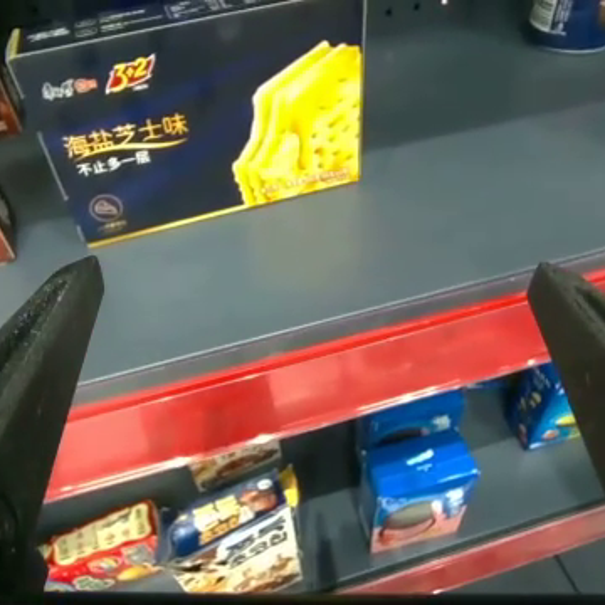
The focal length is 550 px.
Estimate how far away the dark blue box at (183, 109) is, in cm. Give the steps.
Actual size ≈ 15.7 cm
Edges: (41, 140), (364, 72)
Size in the image = sqrt((364 - 41)^2 + (140 - 72)^2) = 330 px
Distance from the camera = focal length * actual size / size in the image = 550 * 15.7 / 330 = 26.2 cm
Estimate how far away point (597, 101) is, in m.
0.361
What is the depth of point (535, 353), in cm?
26.9
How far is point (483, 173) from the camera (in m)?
0.317
